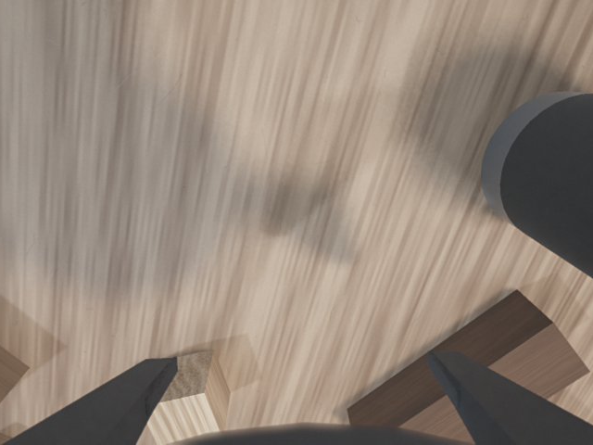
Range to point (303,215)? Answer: 6.3 in
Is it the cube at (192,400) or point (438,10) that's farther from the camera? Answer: the cube at (192,400)
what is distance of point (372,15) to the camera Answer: 5.3 in
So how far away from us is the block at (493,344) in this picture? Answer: 6.5 in
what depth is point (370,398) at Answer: 7.5 in
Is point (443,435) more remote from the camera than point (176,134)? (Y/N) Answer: Y
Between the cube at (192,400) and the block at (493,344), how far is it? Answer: 4.9 in
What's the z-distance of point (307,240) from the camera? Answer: 6.4 in
